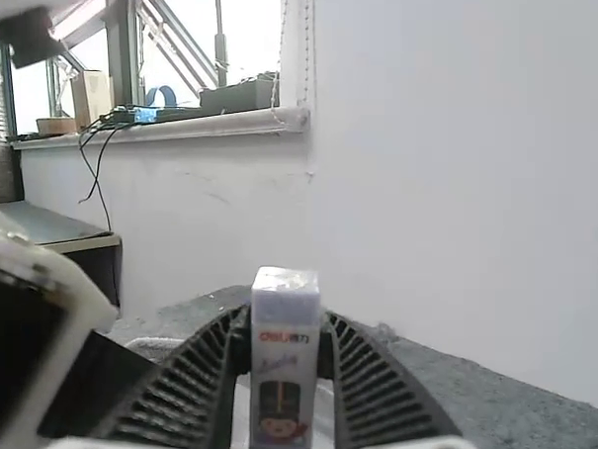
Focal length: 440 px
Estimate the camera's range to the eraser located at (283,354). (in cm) 11.6cm
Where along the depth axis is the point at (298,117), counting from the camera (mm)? 609mm
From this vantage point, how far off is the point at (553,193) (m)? 0.403m
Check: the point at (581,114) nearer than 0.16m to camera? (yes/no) No
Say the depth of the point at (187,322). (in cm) 59.5cm
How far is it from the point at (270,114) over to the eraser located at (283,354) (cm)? 54.7cm
